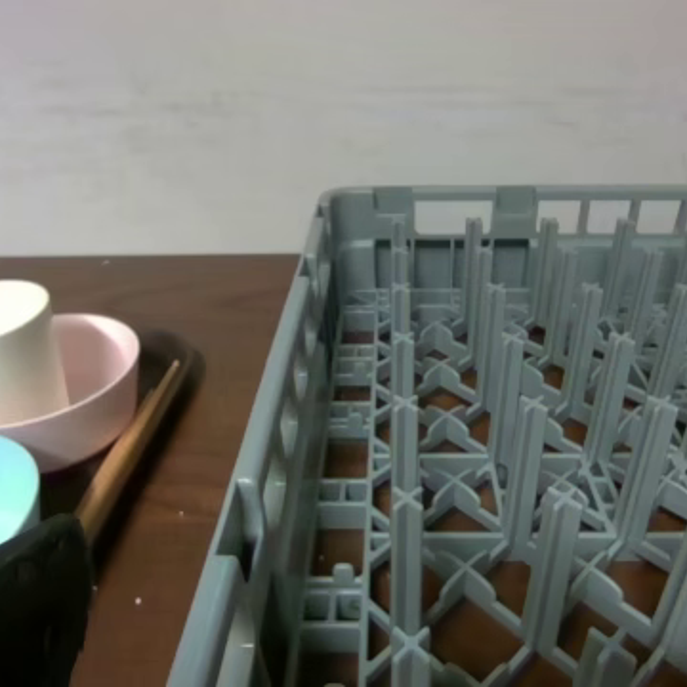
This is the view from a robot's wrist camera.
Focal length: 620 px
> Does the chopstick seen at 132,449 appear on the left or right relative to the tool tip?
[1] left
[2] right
1
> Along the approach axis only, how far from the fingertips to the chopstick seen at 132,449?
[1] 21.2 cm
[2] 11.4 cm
1
